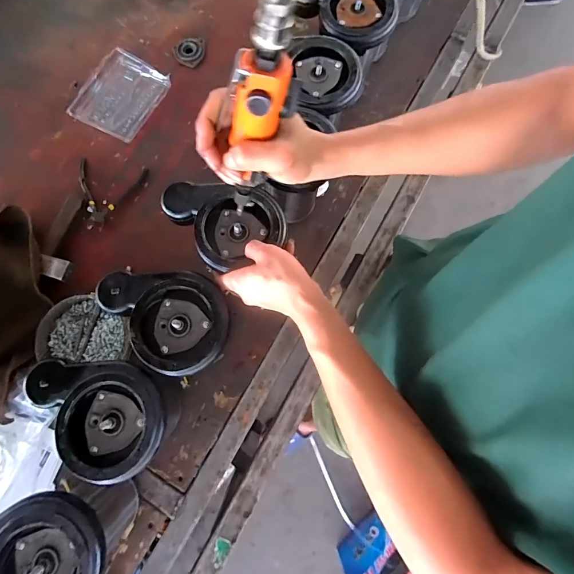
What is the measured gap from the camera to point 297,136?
30.0cm

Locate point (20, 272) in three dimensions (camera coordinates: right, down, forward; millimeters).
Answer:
(-453, -26, 583)

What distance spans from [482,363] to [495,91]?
0.256m

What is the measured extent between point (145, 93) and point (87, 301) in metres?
0.432

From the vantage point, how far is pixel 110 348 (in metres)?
0.583

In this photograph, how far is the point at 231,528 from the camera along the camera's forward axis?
55.9 cm

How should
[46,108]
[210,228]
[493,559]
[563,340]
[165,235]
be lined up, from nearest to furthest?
[563,340] → [493,559] → [210,228] → [165,235] → [46,108]

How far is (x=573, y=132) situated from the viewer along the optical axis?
35.4cm

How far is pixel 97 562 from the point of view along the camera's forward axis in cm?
38.2

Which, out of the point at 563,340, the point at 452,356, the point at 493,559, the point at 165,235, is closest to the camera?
the point at 563,340

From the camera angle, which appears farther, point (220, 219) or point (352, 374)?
point (220, 219)

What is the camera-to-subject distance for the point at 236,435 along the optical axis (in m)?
0.578

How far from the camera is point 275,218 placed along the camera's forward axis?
45.6cm

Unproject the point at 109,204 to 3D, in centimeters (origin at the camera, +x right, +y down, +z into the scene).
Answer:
(-33.4, -15.7, 64.2)

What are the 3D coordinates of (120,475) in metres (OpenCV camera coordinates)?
(-0.179, 0.197, 0.390)

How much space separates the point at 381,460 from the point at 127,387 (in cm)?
28.1

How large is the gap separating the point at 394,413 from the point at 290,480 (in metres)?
1.112

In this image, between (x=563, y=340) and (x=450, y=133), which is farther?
(x=450, y=133)

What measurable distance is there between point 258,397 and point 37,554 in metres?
0.317

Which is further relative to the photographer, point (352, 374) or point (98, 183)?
point (98, 183)

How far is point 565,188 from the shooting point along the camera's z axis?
0.876ft

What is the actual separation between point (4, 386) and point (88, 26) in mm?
738

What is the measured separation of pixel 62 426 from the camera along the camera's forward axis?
0.401 meters
